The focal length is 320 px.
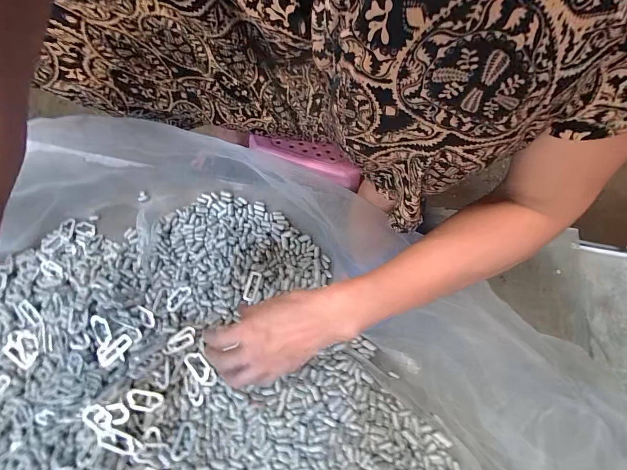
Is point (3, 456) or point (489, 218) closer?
point (489, 218)

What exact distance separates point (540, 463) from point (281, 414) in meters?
0.280

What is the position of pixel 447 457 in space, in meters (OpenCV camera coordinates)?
(0.155, 0.256, 0.365)

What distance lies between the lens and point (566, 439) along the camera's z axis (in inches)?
13.52

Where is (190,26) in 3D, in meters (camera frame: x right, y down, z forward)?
(-0.140, -0.236, 0.359)

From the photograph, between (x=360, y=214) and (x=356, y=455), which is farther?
(x=360, y=214)

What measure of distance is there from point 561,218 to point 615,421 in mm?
295

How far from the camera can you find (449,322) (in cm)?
40.7

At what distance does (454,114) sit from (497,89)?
20mm

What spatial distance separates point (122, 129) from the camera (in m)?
0.476

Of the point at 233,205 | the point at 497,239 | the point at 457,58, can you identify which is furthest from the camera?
the point at 233,205

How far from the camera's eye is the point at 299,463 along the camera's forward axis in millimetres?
348

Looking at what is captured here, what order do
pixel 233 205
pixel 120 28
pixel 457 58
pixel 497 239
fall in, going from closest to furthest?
pixel 457 58
pixel 497 239
pixel 120 28
pixel 233 205

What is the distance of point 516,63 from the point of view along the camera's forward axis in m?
0.110

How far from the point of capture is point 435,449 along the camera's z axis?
0.371 metres

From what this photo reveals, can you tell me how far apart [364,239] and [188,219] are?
275 mm

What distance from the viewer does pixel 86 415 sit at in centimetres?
35.8

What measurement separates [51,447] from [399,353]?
16.67 inches

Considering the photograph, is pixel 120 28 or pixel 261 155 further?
pixel 261 155

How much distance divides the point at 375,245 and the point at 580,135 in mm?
251

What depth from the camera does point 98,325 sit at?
0.399m

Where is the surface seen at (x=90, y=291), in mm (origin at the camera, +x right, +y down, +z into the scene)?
(-301, 76, 429)

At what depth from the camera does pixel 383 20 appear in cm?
11.8
